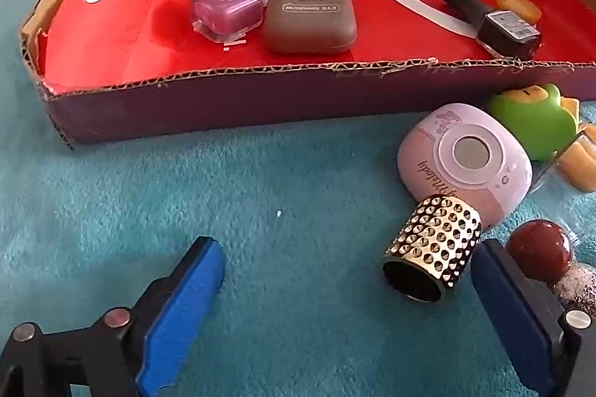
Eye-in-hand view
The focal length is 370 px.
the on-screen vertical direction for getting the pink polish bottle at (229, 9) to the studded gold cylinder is down
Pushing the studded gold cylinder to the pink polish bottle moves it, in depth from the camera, farther
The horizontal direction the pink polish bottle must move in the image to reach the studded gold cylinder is right.
